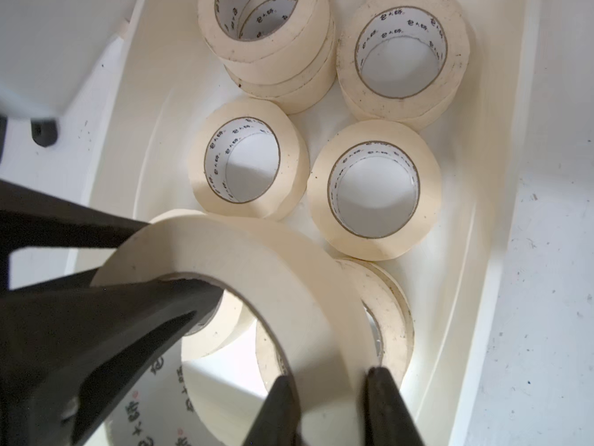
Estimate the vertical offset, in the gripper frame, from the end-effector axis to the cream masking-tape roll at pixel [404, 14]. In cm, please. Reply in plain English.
In the gripper frame, the vertical correction needed to align with the cream masking-tape roll at pixel [404, 14] is 13 cm up.
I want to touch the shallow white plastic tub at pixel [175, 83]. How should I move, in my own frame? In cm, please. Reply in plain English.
Relative to the jaws and in their own frame, the shallow white plastic tub at pixel [175, 83] is 16 cm left, 7 cm up and 28 cm forward.
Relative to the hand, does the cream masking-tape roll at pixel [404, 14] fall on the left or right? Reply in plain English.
The side of the gripper that the cream masking-tape roll at pixel [404, 14] is on is the right.
